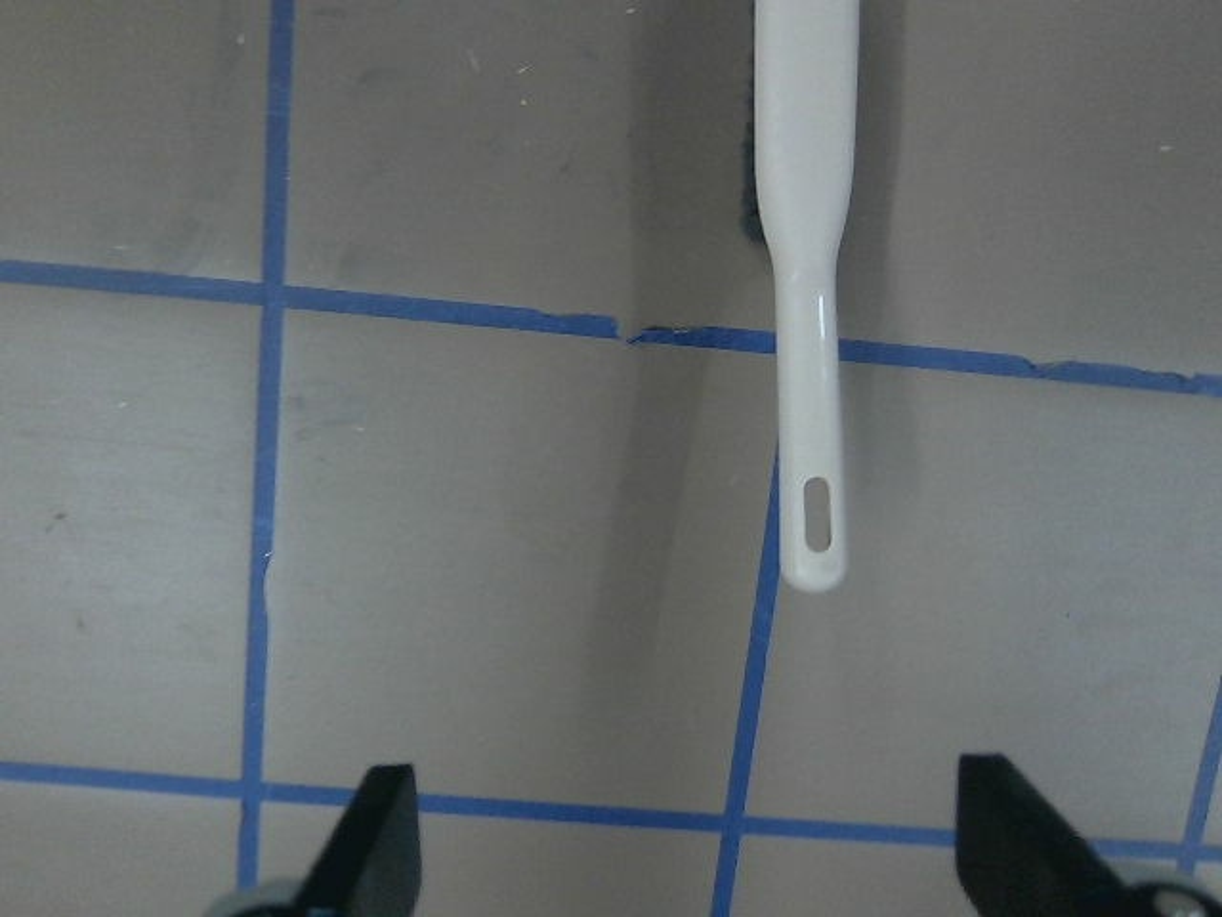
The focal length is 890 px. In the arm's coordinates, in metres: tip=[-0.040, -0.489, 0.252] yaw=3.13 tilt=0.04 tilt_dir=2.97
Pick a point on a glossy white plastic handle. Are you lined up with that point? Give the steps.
Glossy white plastic handle: at (804, 37)
Going straight down, the gripper lands at: (622, 524)
Offset right in the picture ≈ 0.070 m
Offset up in the picture ≈ 0.195 m
Picture right, in the arm's axes = (cos(yaw), sin(yaw)) = (cos(3.13), sin(3.13)) = (-1.000, 0.012)
Picture up, in the arm's axes = (-sin(yaw), cos(yaw)) = (-0.012, -1.000)
Move = offset right × picture right + offset up × picture up = 0.070 × (-1.000, 0.012) + 0.195 × (-0.012, -1.000) = (-0.072, -0.194) m
New position = tip + move = (-0.040, -0.489) + (-0.072, -0.194) = (-0.112, -0.683) m
Length of the move = √((-0.072)² + (-0.194)²) = 0.207 m
Lined up (within 0.02 m)? 0.207 ≥ 0.02, so no
